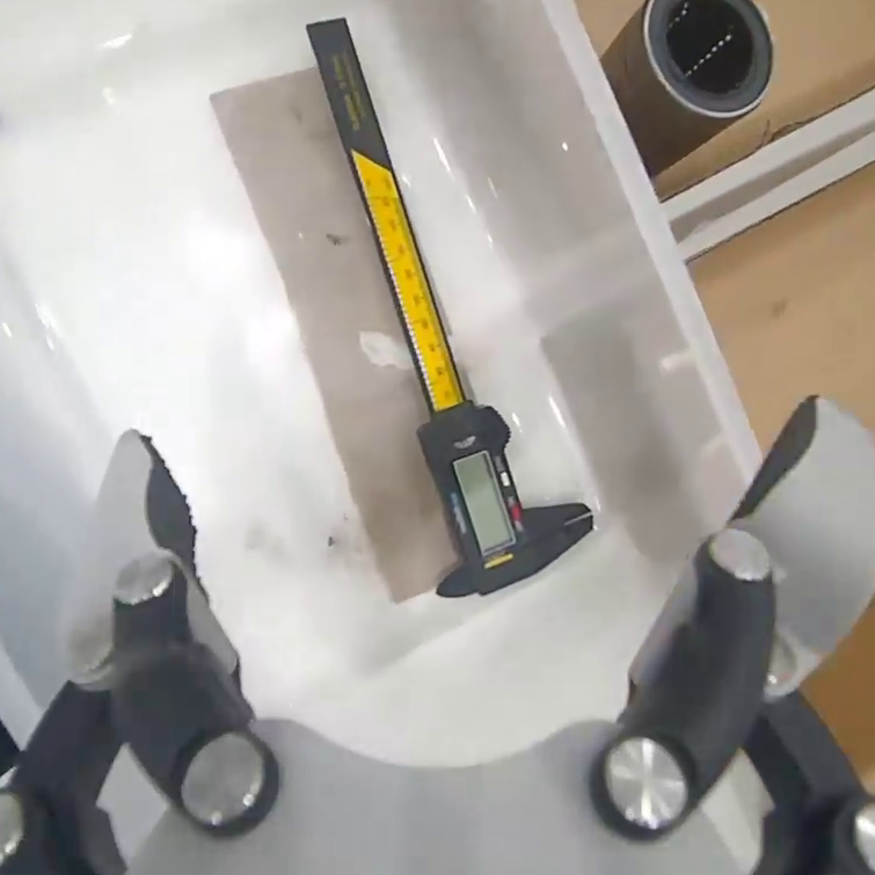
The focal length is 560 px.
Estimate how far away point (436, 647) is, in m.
0.23
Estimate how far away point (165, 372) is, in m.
0.21
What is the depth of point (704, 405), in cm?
15.4
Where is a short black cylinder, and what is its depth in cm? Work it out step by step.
Pixel: (686, 79)
Edge pixels: (644, 4), (728, 125)
Span in pixels = sqrt((728 - 644)^2 + (125 - 4)^2) = 147 px
Actual span: about 4.6 cm
Distance = focal length * actual span / span in pixels = 560 * 4.6 / 147 = 17.5 cm
